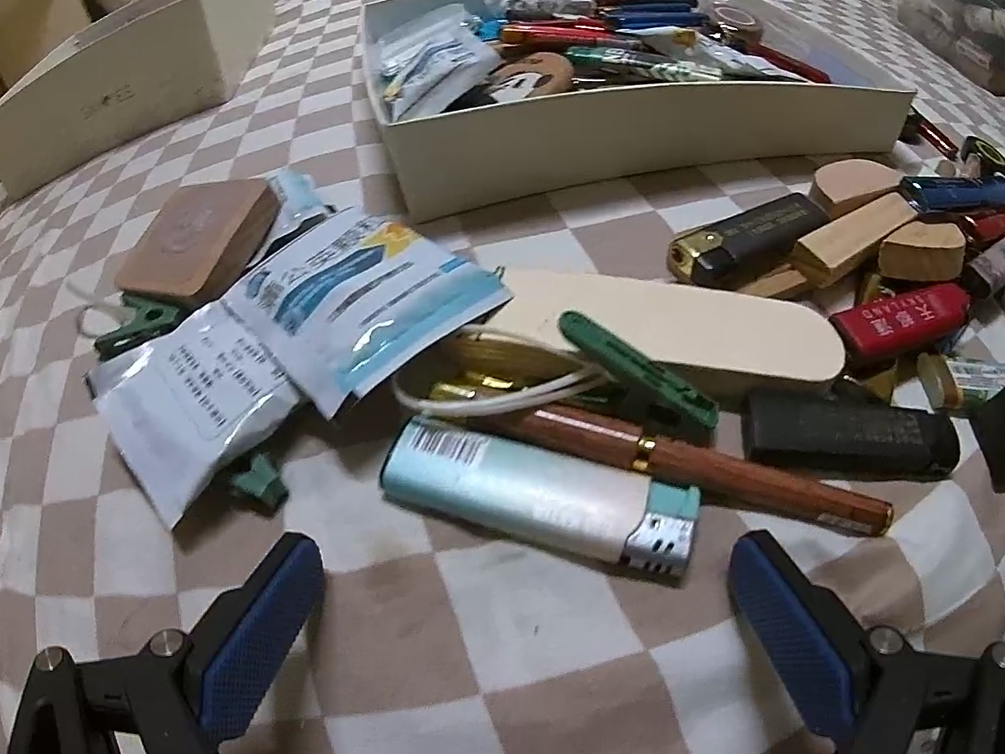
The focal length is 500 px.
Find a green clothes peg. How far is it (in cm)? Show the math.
Pixel: (637, 368)
Endpoints: (614, 411), (647, 358)
Apparent size = √((647 − 614)² + (411 − 358)²) = 62 px
Actual size ≈ 1.7 cm
Distance = focal length × actual size ÷ apparent size = 500 × 1.7 ÷ 62 = 13.7 cm
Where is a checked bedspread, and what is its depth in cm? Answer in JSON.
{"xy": [529, 682], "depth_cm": 9.8}
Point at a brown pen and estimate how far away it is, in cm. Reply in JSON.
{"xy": [689, 461], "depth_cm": 12.2}
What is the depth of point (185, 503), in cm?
10.9
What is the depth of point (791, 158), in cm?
22.0
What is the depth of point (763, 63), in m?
0.216
